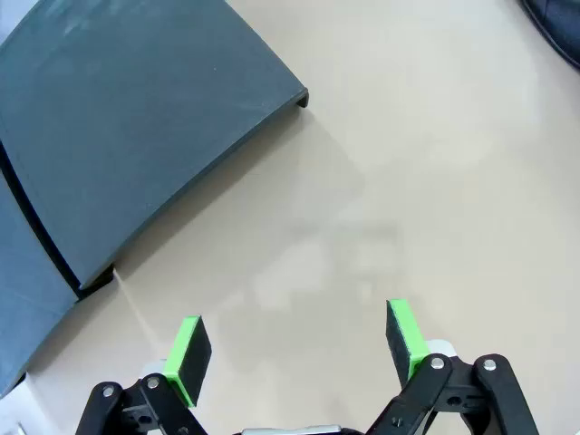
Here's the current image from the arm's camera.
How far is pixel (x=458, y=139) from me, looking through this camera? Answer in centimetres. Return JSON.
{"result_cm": 23.8}
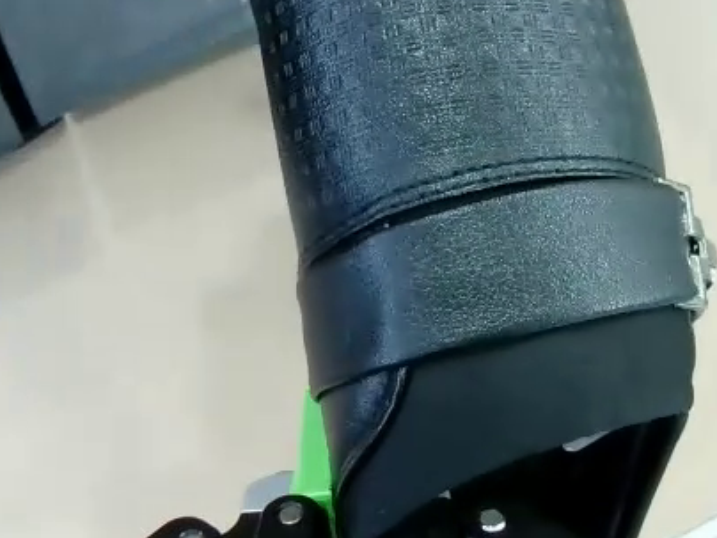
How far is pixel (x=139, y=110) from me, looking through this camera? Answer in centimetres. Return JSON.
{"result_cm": 34.5}
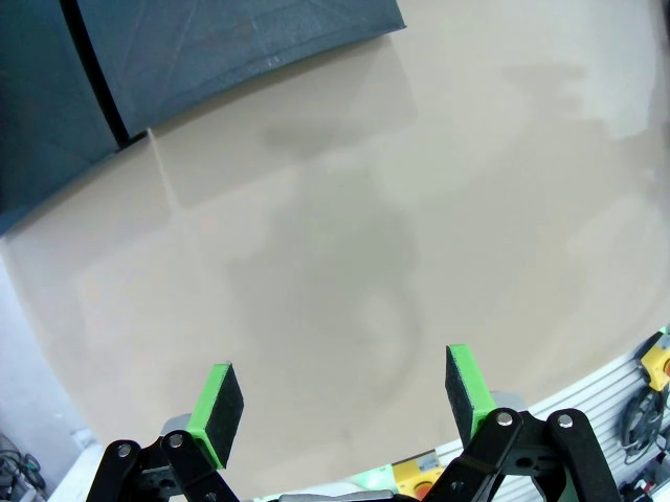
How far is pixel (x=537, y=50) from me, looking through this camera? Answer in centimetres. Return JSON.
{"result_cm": 29.2}
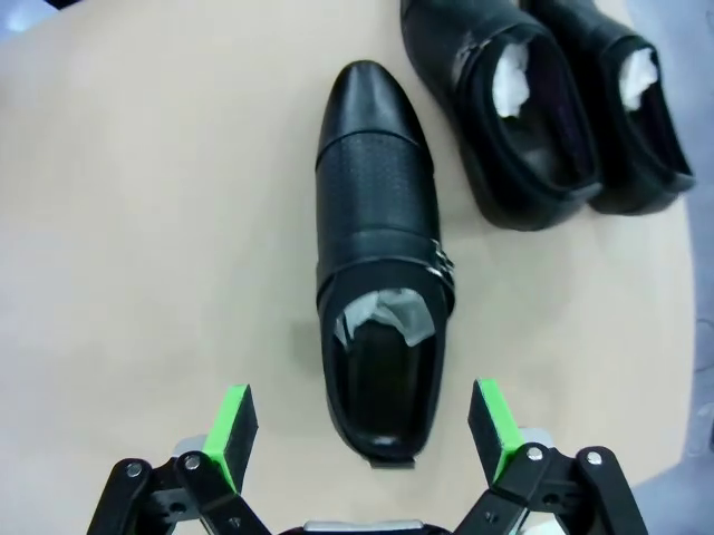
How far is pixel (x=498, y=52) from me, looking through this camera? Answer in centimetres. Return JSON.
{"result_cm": 21.4}
